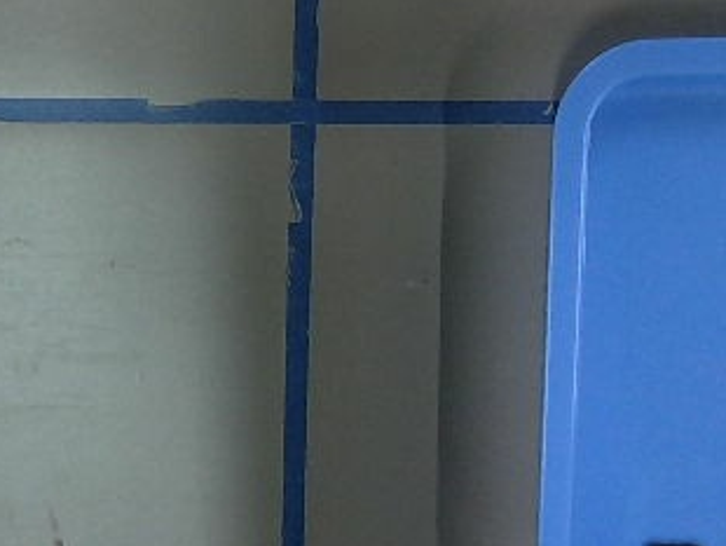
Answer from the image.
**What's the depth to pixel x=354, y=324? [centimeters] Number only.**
47

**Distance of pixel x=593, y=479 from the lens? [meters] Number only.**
0.51

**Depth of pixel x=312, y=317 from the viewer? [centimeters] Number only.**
47

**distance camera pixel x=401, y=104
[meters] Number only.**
0.45

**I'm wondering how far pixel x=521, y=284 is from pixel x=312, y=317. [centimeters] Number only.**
9

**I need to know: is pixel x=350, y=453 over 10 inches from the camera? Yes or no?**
yes

